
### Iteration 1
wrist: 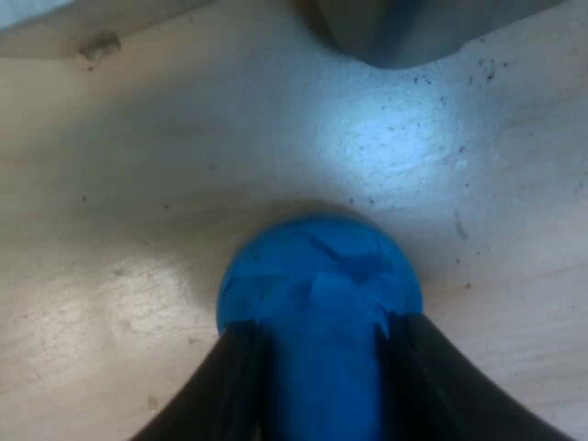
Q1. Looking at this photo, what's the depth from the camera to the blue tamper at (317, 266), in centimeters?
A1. Approximately 12 centimetres


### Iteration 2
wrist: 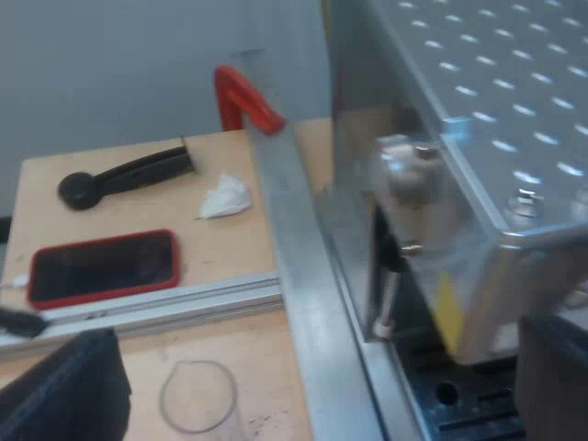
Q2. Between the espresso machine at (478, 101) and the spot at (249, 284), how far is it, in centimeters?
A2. Approximately 34 centimetres

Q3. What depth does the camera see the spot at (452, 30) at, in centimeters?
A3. Approximately 27 centimetres

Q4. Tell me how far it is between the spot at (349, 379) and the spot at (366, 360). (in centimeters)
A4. Approximately 2 centimetres

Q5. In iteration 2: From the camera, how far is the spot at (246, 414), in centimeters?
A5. Approximately 49 centimetres

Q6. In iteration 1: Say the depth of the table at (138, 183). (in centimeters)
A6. Approximately 13 centimetres

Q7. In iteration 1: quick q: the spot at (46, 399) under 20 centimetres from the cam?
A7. Yep

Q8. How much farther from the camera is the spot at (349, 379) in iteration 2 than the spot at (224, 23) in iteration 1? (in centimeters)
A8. 32 centimetres

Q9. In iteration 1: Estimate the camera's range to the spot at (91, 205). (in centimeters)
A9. Approximately 13 centimetres

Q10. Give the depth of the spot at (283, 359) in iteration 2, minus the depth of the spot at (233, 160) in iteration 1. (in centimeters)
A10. 38 centimetres

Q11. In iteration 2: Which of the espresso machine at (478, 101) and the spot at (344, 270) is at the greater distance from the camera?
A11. The spot at (344, 270)

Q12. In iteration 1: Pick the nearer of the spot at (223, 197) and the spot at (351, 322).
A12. The spot at (351, 322)

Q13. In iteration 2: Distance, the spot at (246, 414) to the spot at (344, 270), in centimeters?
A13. Approximately 15 centimetres

